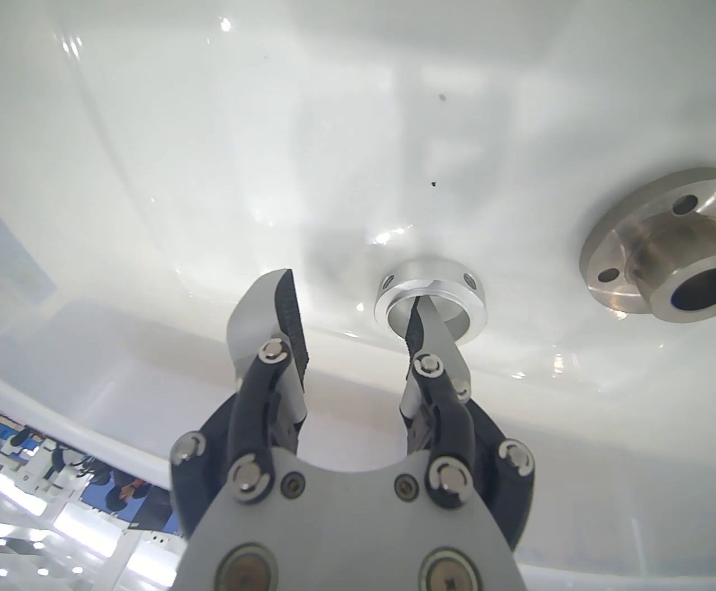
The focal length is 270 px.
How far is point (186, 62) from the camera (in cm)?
8.2
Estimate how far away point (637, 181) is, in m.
0.074
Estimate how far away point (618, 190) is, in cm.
7.8
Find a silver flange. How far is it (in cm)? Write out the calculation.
Pixel: (456, 292)
Edge pixels: (378, 294), (484, 305)
Apparent size = sqrt((484 - 378)**2 + (305 - 294)**2) = 107 px
True size ~ 4.4 cm
Distance = focal length * true size / apparent size = 270 * 4.4 / 107 = 11.1 cm
